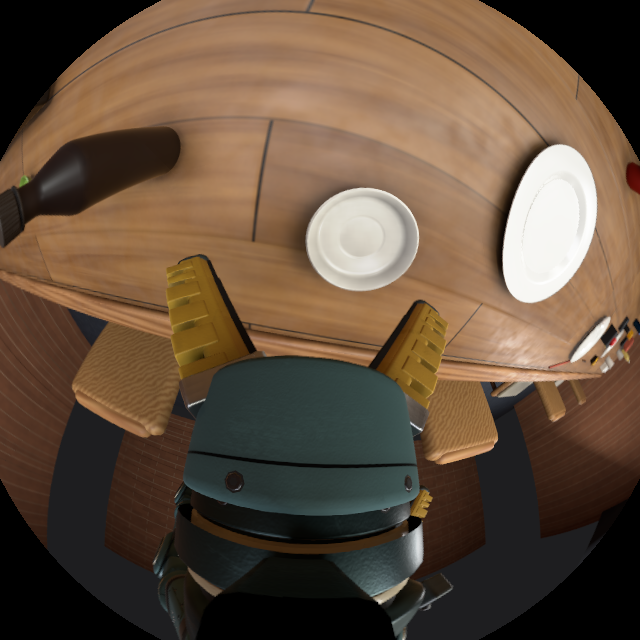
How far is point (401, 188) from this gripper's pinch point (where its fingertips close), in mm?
151

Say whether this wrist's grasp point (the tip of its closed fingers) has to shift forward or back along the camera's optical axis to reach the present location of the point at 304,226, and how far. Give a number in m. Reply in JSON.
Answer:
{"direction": "forward", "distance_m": 0.086}

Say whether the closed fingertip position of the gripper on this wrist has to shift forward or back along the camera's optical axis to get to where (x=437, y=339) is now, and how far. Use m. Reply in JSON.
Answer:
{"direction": "back", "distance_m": 0.027}

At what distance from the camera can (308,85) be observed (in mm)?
103

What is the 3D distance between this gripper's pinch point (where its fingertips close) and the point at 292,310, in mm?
171

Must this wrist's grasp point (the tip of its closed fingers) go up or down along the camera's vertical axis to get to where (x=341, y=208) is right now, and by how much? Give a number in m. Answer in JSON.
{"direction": "up", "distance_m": 0.090}

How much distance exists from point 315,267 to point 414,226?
105 millimetres

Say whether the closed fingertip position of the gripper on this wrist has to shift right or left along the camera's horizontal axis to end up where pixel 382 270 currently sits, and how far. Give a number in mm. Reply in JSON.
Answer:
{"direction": "right", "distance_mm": 73}

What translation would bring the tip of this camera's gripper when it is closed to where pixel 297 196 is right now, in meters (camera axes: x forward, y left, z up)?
(0.064, 0.017, 0.105)

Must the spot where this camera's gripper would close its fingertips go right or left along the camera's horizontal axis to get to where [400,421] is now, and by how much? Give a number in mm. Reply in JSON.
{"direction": "right", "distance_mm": 24}

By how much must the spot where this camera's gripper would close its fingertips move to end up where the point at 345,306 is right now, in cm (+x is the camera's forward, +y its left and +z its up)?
(16.1, -3.8, 0.5)

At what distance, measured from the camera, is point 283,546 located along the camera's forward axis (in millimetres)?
22

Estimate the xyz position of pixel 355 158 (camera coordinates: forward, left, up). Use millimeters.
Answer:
(154, -32, 145)

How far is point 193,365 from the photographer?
55mm

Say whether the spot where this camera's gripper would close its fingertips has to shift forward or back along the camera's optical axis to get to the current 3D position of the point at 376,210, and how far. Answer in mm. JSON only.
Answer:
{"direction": "forward", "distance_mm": 63}

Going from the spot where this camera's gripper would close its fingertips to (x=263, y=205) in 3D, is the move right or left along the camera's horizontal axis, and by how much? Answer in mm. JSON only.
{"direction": "left", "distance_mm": 51}

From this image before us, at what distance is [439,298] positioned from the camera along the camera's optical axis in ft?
0.867

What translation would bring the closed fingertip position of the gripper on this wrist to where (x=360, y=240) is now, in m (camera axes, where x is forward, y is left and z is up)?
(0.089, -0.046, 0.068)

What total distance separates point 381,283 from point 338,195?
0.105 meters

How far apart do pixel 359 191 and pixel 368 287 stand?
0.339ft
